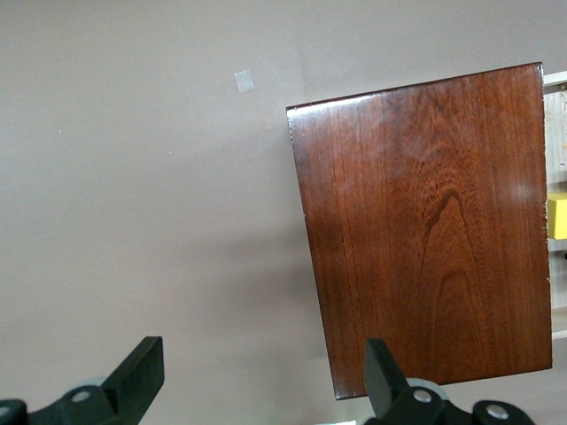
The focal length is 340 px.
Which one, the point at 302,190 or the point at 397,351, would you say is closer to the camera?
the point at 302,190

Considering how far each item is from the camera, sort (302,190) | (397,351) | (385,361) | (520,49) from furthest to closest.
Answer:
(520,49) → (397,351) → (302,190) → (385,361)

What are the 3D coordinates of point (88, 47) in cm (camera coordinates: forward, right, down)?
(54.1, -31.5, -26.9)

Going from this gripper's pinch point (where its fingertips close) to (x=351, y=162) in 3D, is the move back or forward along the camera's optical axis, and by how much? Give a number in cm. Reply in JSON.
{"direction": "forward", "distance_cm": 19.2}

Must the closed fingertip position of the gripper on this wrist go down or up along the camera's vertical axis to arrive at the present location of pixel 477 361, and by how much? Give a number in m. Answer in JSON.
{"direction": "down", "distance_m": 0.108}

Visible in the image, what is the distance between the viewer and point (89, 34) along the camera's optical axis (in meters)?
0.537

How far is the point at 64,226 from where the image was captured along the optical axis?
0.596 metres

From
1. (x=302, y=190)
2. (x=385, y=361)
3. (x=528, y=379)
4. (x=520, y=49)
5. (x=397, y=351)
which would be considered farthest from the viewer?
(x=528, y=379)

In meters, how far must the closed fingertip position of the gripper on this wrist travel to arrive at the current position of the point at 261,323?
0.477

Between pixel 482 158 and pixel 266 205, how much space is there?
33.1 centimetres

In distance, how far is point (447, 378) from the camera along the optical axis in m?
0.403

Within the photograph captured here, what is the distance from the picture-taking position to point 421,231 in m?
0.369

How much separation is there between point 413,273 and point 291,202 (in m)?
0.255

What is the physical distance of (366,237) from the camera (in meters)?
0.371

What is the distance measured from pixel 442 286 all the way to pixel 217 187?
14.66 inches

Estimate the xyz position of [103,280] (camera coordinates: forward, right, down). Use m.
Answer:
(0.613, -0.329, 0.115)

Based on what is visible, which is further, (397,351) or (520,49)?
(520,49)

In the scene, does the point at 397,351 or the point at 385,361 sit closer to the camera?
the point at 385,361

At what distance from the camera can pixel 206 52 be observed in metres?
0.538

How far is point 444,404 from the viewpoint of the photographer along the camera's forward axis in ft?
0.329

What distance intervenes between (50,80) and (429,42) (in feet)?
1.990

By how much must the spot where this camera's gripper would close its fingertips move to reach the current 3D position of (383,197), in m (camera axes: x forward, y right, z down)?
(0.198, 0.113, -0.083)

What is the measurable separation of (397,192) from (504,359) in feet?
0.783

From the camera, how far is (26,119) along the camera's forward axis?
1.848 feet

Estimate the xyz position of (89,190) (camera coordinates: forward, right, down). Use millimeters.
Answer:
(584, -338, -44)

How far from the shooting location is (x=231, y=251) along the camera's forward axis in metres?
0.597

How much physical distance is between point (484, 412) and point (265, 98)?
0.523m
